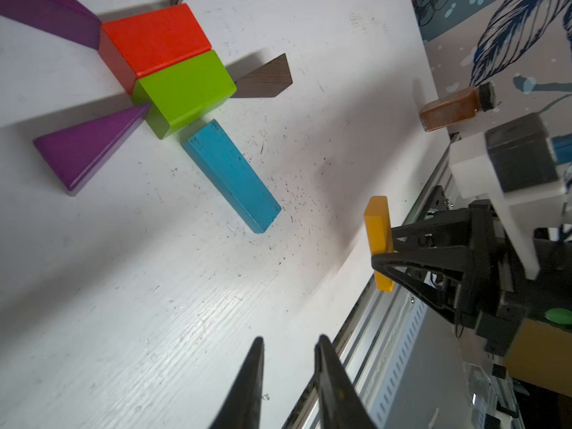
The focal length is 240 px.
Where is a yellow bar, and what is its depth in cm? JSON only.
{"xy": [378, 229], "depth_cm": 21.5}
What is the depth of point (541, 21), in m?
0.442
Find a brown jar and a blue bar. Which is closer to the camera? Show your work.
Brown jar: pixel (449, 109), depth ≈ 43.3 cm
Blue bar: pixel (231, 174), depth ≈ 19.2 cm
Depths: 19.2 < 43.3
Closer to the camera: blue bar
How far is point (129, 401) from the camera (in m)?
0.151
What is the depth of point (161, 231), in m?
0.170
